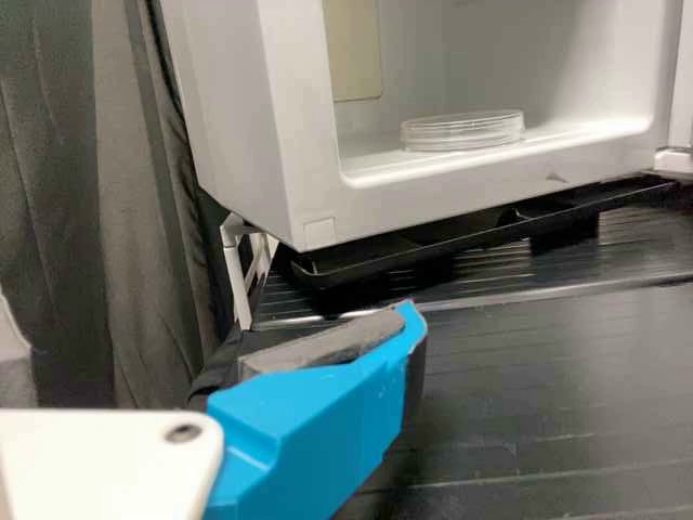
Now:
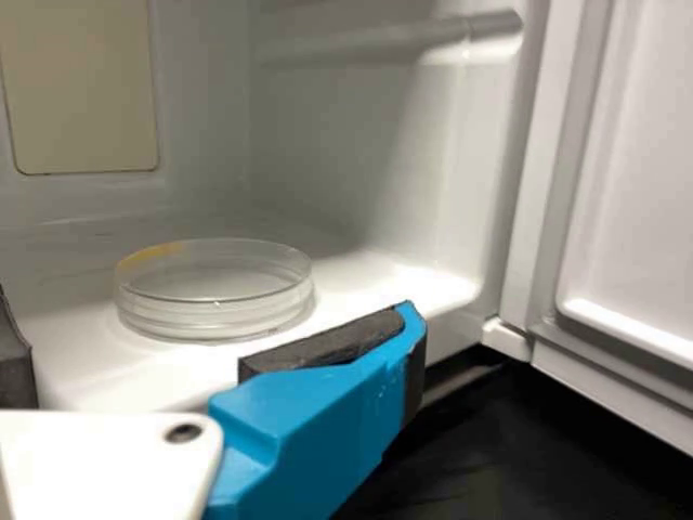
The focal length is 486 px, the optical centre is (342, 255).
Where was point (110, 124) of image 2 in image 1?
[353, 65]
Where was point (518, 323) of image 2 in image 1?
[684, 143]
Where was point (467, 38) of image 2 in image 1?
out of view
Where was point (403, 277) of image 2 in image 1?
[587, 128]
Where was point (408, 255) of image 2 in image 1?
[589, 114]
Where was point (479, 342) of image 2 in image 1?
[652, 169]
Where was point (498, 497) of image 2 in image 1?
[672, 244]
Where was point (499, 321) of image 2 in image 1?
[669, 150]
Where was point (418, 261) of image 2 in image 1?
[598, 117]
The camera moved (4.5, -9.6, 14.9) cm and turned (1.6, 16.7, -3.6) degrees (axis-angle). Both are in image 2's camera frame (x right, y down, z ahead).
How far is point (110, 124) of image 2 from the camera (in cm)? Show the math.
Match in image 1: (353, 65)
Lens distortion: small
Without the rotation = (353, 65) rotated by (-1.6, -16.7, 3.6) degrees = (221, 71)
Disparity in x = 221 - 110 = 111 px
Pixels from centre = 221 - 342 = -121 px
Depth = (focal length * move right - pixels from centre * move ahead) / disparity = (486 * 4.5 - (-121) * 14.9) / 111 = (2187 - (-1802.9)) / 111 = 3989.9 / 111 = 35.9 cm
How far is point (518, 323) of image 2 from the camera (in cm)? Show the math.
Match in image 1: (684, 143)
Lens distortion: small
Without the rotation = (684, 143) rotated by (-1.6, -16.7, 3.6) degrees = (508, 186)
Disparity in y = 186 - 323 = -137 px
Pixels from centre = 186 - 255 = -69 px
Depth = (focal length * move down - pixels from centre * move ahead) / disparity = (486 * (-9.6) - (-69) * 14.9) / (-137) = (-4665.6 - (-1028.1)) / (-137) = -3637.5 / (-137) = 26.6 cm
